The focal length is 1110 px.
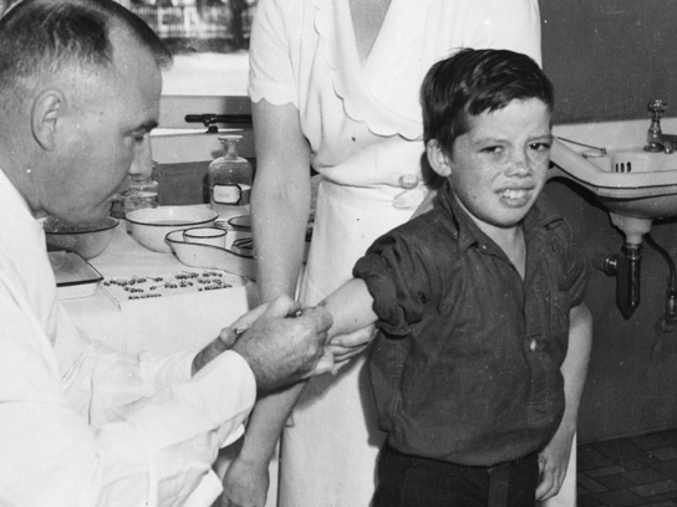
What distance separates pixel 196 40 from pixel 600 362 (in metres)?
2.13

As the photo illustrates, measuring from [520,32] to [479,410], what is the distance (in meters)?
0.75

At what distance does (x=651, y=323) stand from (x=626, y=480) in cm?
75

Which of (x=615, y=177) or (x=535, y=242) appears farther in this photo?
(x=615, y=177)

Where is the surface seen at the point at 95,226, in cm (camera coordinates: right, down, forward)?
(-67, -7, 303)

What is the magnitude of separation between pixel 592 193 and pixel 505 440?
2.07 m

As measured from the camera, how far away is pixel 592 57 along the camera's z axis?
437 cm

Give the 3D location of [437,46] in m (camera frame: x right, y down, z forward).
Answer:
(0.20, -0.42, 2.25)

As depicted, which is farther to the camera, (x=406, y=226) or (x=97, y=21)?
(x=406, y=226)

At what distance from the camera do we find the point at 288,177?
93.4 inches

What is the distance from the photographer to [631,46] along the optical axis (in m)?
4.42

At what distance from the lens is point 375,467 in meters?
2.44

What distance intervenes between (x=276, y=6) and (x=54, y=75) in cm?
77

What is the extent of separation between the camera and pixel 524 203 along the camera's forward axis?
2104 mm

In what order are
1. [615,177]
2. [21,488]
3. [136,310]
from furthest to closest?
[615,177], [136,310], [21,488]

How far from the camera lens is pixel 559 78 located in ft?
14.2

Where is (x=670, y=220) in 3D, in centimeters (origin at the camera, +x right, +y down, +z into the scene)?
(135, -13, 458)

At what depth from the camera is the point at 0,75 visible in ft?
5.48

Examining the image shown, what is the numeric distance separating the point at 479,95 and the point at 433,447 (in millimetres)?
661

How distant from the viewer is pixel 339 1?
2.27 meters

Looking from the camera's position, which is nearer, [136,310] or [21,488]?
[21,488]

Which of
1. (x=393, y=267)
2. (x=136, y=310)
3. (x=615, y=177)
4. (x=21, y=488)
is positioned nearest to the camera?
(x=21, y=488)

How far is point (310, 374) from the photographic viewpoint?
1961 mm
